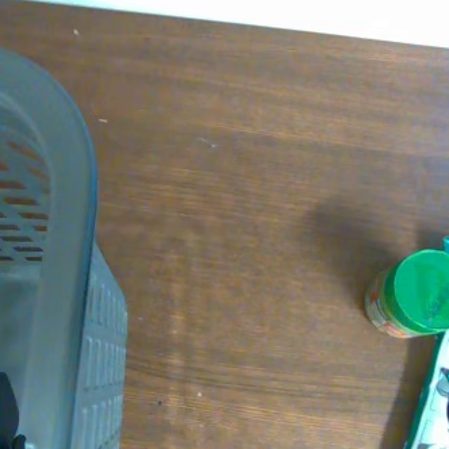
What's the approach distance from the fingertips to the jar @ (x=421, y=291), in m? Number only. 0.230
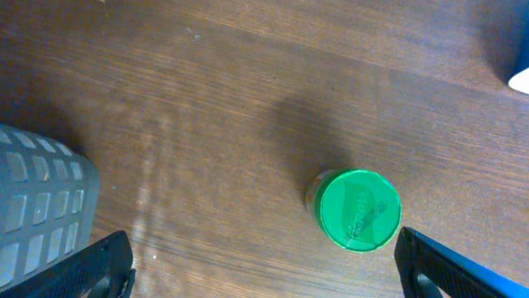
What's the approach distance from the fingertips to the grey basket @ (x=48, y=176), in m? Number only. 0.109
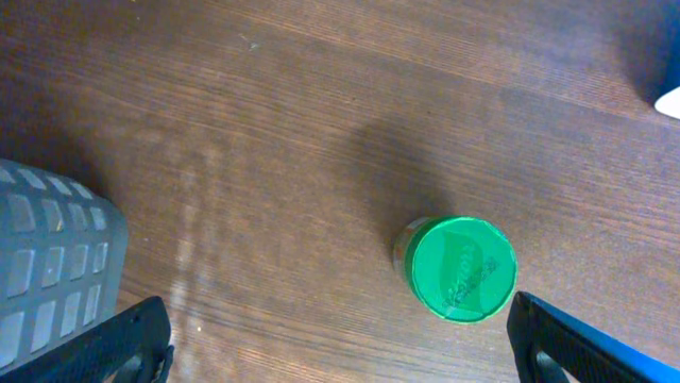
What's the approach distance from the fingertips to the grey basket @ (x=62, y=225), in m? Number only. 0.109
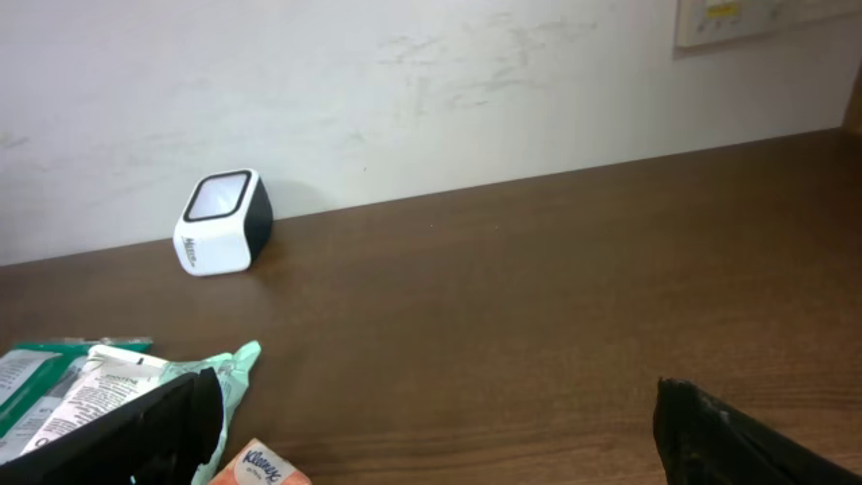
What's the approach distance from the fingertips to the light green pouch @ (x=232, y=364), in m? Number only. 0.209
